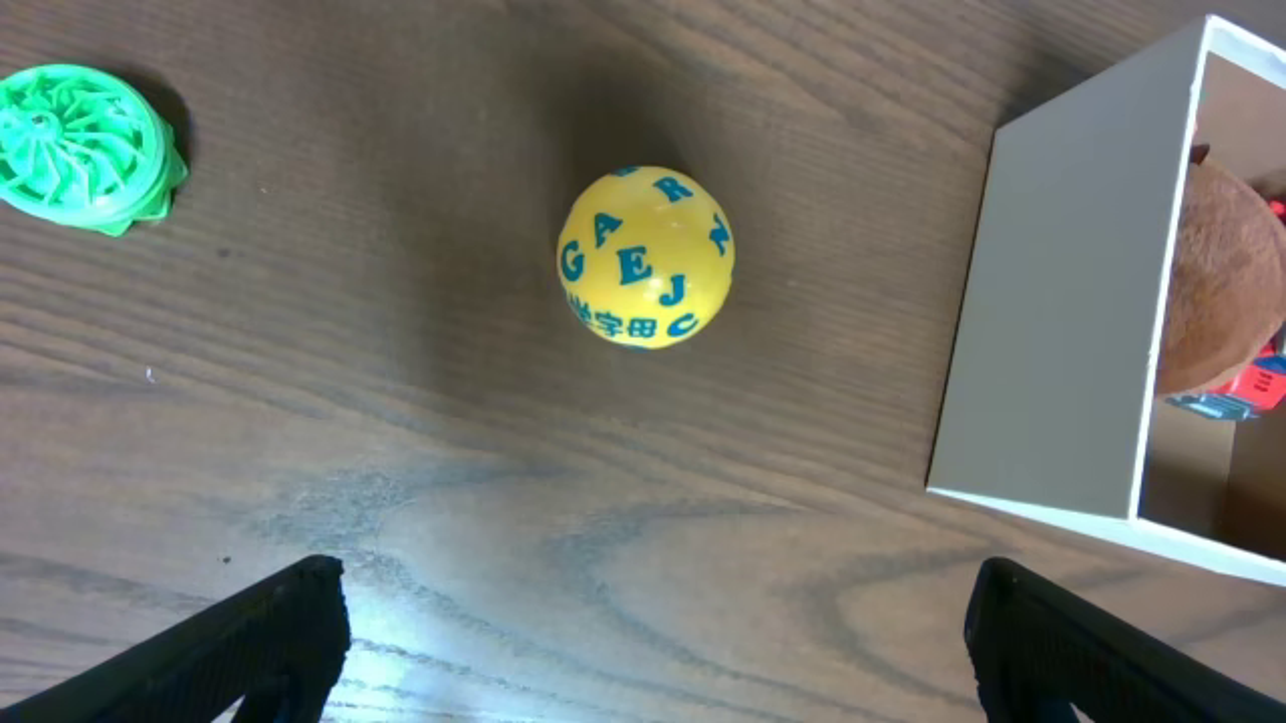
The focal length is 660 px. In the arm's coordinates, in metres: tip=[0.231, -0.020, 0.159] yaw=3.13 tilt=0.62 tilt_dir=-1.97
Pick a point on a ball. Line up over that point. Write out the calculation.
Ball: at (644, 256)
Going straight down, the gripper lands at: (530, 489)
Offset right in the image ≈ 0.028 m
Offset up in the image ≈ 0.080 m
Image right, in the arm's axes = (cos(yaw), sin(yaw)) = (cos(3.13), sin(3.13)) = (-1.000, 0.012)
Image up, in the arm's axes = (-sin(yaw), cos(yaw)) = (-0.012, -1.000)
Move = offset right · image right + offset up · image up = 0.028 · (-1.000, 0.012) + 0.080 · (-0.012, -1.000) = (-0.029, -0.080) m
Goal = tip + move = (0.231, -0.020) + (-0.029, -0.080) = (0.202, -0.100) m
Length of the move = √((-0.029)² + (-0.080)²) = 0.085 m
Lined up before the move (within 0.02 m)? 0.085 ≥ 0.02, so no
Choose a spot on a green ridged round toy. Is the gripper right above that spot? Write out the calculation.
Green ridged round toy: at (83, 149)
Going straight down, the gripper lands at: (530, 489)
Offset right in the image ≈ -0.149 m
Offset up in the image ≈ 0.111 m
Image right, in the arm's axes = (cos(yaw), sin(yaw)) = (cos(3.13), sin(3.13)) = (-1.000, 0.012)
Image up, in the arm's axes = (-sin(yaw), cos(yaw)) = (-0.012, -1.000)
Move = offset right · image right + offset up · image up = -0.149 · (-1.000, 0.012) + 0.111 · (-0.012, -1.000) = (0.148, -0.113) m
Goal = tip + move = (0.231, -0.020) + (0.148, -0.113) = (0.379, -0.133) m
Length of the move = √(0.148² + (-0.113)²) = 0.186 m
Lined up (within 0.02 m)? 0.186 ≥ 0.02, so no
